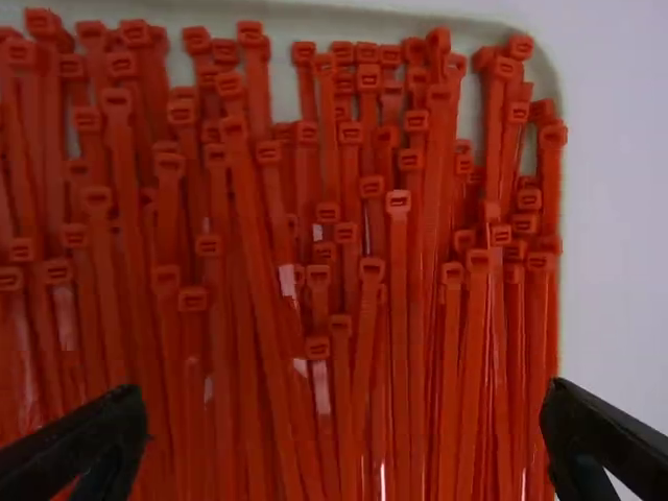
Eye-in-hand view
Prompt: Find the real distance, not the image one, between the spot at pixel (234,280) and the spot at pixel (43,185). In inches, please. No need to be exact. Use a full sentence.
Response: A string stretched from the spot at pixel (234,280) to the spot at pixel (43,185) would measure 3 in.

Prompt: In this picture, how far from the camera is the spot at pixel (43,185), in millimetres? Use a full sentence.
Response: The camera is separated from the spot at pixel (43,185) by 137 mm.

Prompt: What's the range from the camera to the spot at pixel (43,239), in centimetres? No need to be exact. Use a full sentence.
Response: Relative to the camera, the spot at pixel (43,239) sits at a depth of 14 cm.

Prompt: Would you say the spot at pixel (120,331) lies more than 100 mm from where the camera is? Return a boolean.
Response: true

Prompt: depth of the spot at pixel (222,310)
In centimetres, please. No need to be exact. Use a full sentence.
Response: Seen from the camera, the spot at pixel (222,310) lies at a depth of 15 cm.

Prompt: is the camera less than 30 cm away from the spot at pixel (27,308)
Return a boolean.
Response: true

